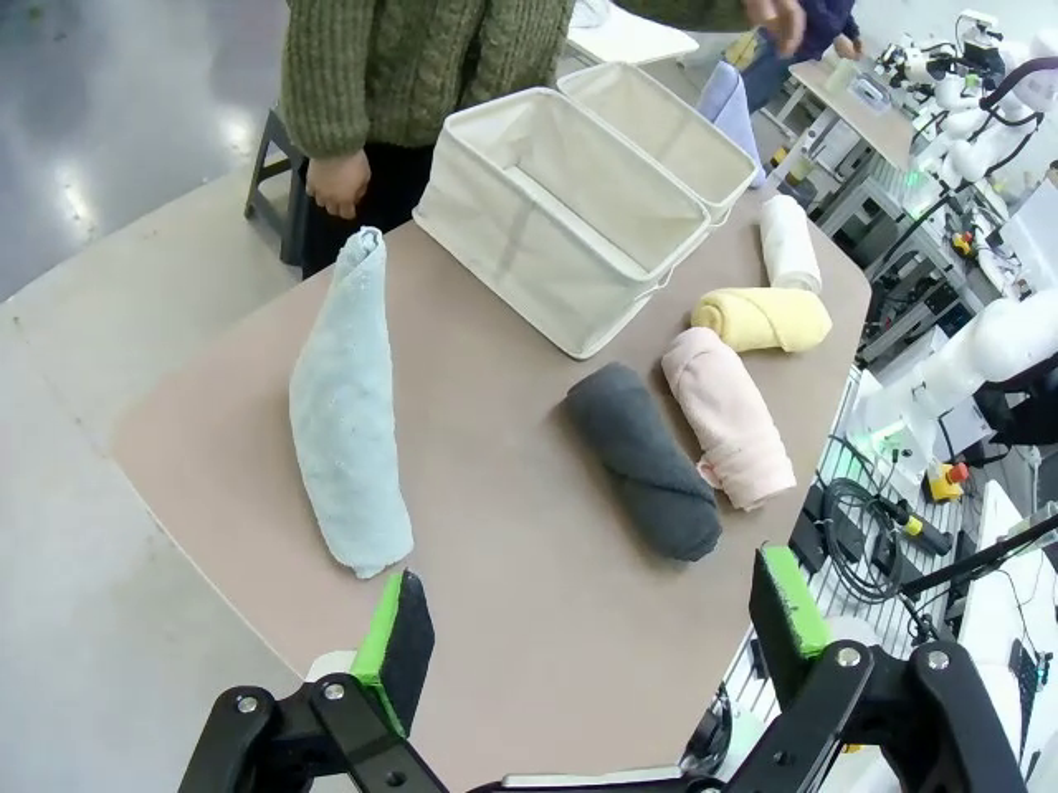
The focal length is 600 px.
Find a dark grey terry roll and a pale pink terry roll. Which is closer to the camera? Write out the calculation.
Dark grey terry roll: at (663, 491), depth ≈ 54.8 cm
Pale pink terry roll: at (748, 463), depth ≈ 61.2 cm
Depths: 54.8 < 61.2
Answer: dark grey terry roll
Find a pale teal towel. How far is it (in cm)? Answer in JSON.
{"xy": [343, 372], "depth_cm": 40.7}
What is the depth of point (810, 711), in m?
0.07
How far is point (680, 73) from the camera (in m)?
3.56
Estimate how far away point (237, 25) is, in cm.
216.8
